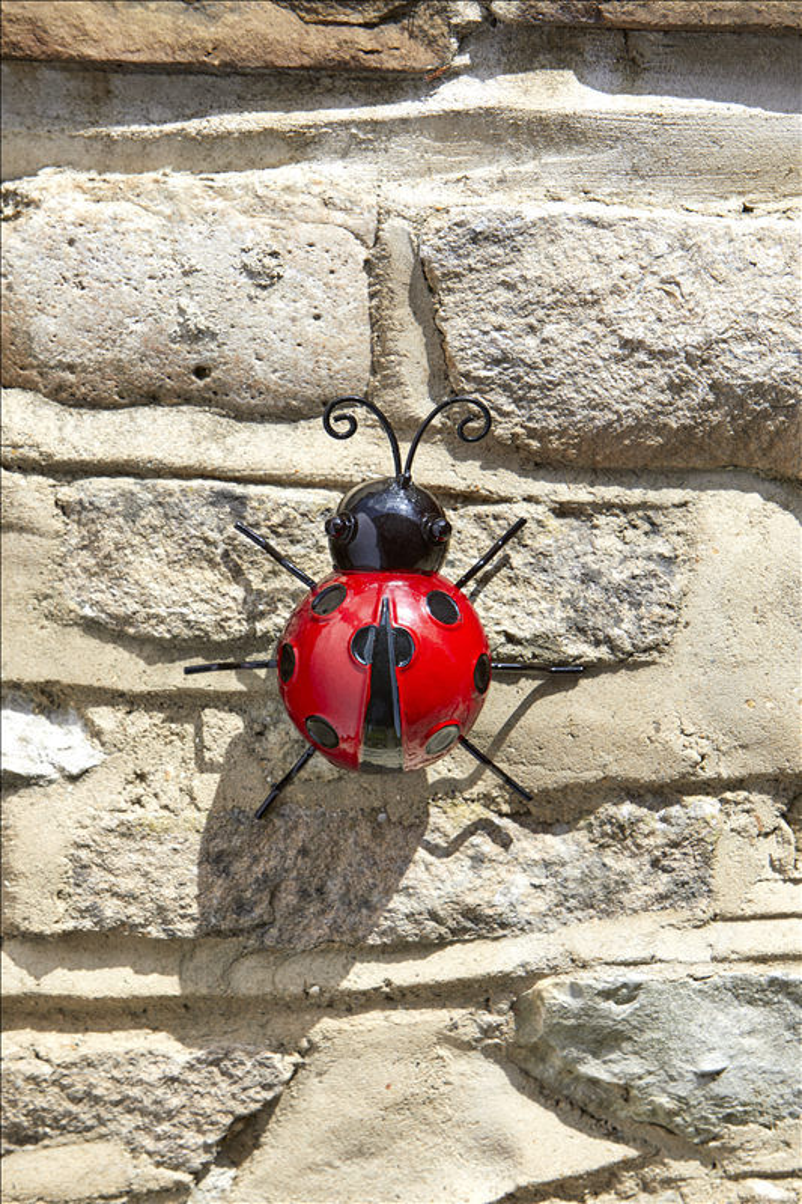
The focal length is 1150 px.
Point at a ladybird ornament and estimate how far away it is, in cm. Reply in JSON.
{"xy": [385, 626], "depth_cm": 56.6}
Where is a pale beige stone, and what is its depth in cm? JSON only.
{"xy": [227, 596], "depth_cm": 63.4}
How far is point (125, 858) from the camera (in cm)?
62.7
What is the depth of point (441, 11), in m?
0.629
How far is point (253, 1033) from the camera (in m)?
0.632
